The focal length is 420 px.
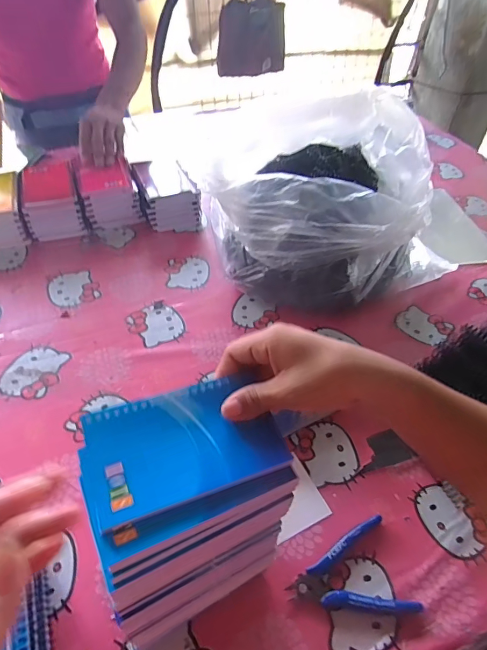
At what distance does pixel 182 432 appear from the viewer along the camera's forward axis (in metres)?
0.301

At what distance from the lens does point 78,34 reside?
1.060 m

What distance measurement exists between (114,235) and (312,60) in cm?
158.4

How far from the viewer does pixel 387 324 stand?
0.649 m

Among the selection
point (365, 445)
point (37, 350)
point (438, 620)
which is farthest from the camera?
point (37, 350)

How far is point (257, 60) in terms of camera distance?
170.3 centimetres

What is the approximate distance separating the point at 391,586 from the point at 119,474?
300 mm

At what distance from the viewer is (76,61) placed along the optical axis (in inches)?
42.91

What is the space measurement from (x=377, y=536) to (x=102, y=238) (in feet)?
2.087

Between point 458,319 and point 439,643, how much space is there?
438 mm

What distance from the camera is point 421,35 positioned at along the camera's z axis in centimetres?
209.9

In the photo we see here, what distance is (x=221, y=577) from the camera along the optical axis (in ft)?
1.043

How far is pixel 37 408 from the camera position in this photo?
527 millimetres

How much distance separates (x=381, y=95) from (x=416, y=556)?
64.0cm

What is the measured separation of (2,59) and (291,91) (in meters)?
1.239

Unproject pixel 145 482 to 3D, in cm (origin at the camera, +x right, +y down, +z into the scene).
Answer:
(-6.4, 10.4, 27.7)

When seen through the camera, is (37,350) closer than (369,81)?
Yes

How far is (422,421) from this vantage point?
309 millimetres

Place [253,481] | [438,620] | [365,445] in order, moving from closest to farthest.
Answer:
[253,481] < [438,620] < [365,445]

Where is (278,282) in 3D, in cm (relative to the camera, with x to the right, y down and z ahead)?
(5.3, -6.1, 62.6)

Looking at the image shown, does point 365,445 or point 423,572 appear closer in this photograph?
point 423,572

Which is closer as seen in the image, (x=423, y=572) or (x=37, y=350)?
(x=423, y=572)

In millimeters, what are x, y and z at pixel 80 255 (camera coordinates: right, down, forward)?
(-278, -118, 740)
